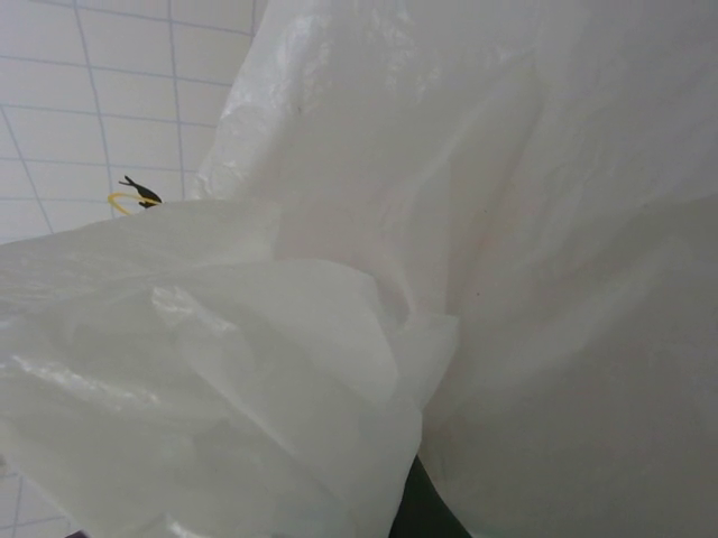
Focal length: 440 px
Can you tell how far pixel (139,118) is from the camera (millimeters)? 523
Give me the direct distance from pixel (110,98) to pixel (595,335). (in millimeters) 541
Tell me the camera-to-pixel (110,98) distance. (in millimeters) 494
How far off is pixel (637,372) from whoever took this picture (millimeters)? 184
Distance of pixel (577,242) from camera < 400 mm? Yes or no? Yes.
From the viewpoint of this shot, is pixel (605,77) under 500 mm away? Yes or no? Yes.
